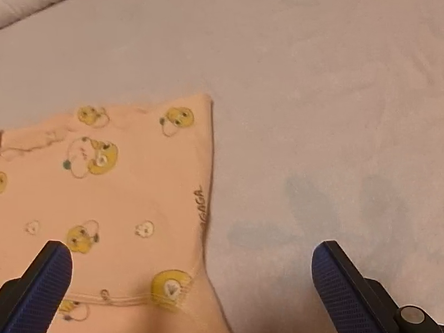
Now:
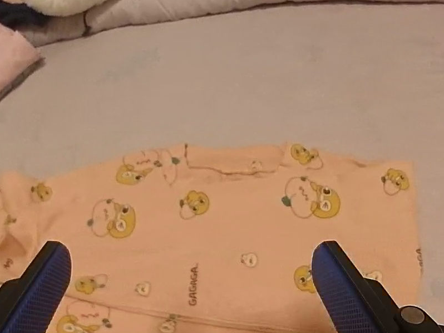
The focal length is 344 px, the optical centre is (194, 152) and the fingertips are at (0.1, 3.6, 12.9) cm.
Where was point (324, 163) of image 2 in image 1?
[110, 119]
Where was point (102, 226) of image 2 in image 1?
out of view
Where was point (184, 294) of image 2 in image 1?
out of view
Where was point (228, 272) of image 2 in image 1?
[14, 242]
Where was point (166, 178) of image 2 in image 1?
out of view
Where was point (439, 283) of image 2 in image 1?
[242, 228]
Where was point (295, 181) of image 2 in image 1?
[77, 143]
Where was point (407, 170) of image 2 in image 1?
[192, 105]
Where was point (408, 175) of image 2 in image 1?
[194, 110]
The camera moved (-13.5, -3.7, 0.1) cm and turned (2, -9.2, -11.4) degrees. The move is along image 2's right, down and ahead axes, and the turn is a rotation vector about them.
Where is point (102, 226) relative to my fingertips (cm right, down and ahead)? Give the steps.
Same point in image 1: out of view, so can't triangulate
Estimated depth ≈ 30.4 cm
Right of the camera ≈ -8.6 cm
Down from the camera ≈ 6.8 cm
Offset = (right, down, depth) - fingertips = (-8.6, 6.8, 30.4) - (0.1, 3.6, 12.9) = (-8.7, 3.2, 17.5) cm
Between the fingers? no
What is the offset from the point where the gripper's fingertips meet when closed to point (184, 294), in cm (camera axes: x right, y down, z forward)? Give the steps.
Same point in image 1: out of view, so can't triangulate
Estimated depth ≈ 24.0 cm
Right of the camera ≈ -0.8 cm
Down from the camera ≈ 10.5 cm
Offset = (right, down, depth) - fingertips = (-0.8, 10.5, 24.0) - (0.1, 3.6, 12.9) = (-0.9, 6.9, 11.1) cm
Between the fingers? no
